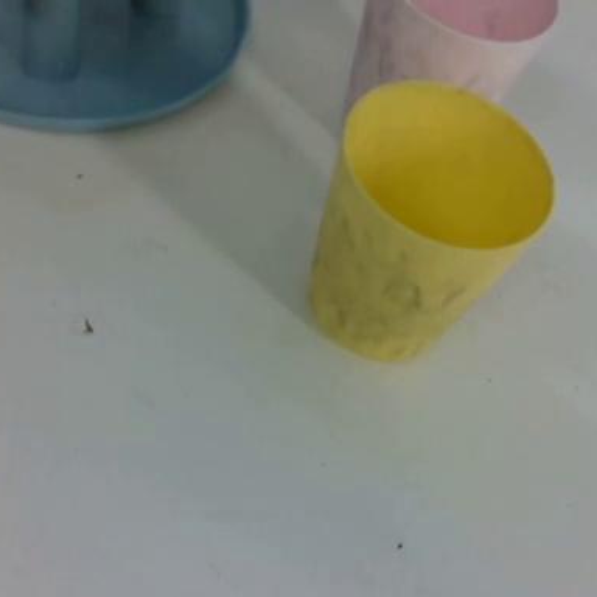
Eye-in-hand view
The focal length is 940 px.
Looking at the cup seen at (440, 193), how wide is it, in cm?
6.9 cm.

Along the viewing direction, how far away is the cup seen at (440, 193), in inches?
14.6 in.

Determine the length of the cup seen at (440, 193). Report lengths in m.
0.100 m.

